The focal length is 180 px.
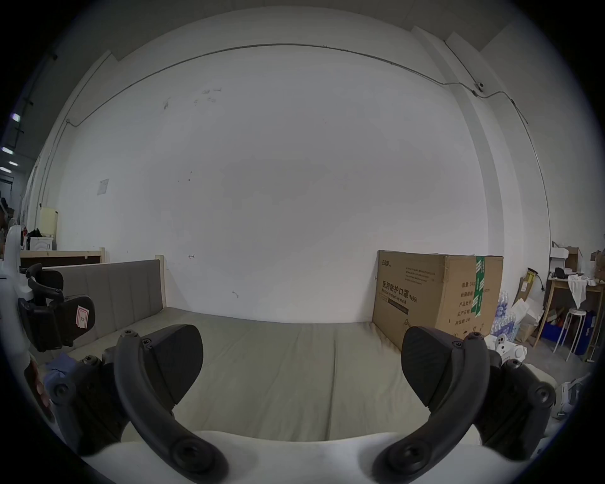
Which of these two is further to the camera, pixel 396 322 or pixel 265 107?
pixel 265 107

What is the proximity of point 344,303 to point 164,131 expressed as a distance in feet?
6.679

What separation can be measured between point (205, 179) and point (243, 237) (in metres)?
0.503

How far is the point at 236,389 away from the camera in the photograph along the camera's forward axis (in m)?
0.438

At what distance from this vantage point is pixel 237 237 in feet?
3.521

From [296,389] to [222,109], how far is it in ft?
5.872

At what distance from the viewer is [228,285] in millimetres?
1066

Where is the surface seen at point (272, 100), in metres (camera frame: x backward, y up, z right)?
(-1.093, 1.102, -0.237)

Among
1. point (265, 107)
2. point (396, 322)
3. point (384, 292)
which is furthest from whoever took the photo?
point (265, 107)

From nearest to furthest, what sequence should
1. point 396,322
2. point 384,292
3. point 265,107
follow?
point 396,322 → point 384,292 → point 265,107

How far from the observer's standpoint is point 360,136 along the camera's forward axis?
3.621 ft

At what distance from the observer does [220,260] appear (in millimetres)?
1067

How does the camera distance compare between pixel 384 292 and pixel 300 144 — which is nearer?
pixel 384 292

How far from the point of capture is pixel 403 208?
1.105m

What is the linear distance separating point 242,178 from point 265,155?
216 millimetres

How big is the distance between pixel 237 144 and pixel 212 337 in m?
1.216

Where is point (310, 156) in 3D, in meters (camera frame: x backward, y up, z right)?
(-1.093, 0.566, 0.052)

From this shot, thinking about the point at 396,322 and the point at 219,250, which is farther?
the point at 219,250

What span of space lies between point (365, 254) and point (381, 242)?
0.464 ft

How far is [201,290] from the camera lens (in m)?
1.058

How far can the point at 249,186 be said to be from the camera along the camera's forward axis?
3.542 ft

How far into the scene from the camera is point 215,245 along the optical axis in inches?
42.04

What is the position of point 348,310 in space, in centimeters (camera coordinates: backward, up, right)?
(-108.8, -44.6, 29.8)
